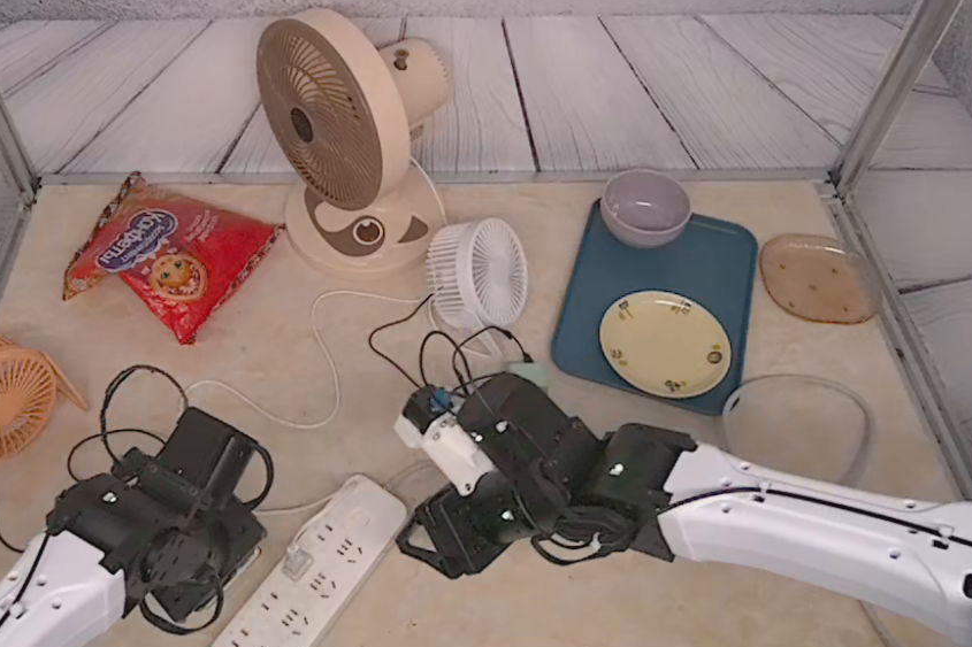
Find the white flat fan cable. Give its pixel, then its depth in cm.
(324, 428), 98.1 cm
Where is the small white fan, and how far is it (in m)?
(479, 270), 0.985 m
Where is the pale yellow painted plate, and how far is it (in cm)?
(660, 343), 103.2 cm
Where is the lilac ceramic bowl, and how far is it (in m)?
(642, 210), 1.153 m
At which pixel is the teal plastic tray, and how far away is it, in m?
(711, 260), 1.140 m
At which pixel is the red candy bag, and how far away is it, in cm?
(184, 256), 106.3 cm
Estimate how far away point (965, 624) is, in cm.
44.2
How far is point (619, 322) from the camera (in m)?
1.060
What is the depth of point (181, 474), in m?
0.638
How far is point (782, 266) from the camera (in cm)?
113.5
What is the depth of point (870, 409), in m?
0.993
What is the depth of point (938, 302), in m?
1.084
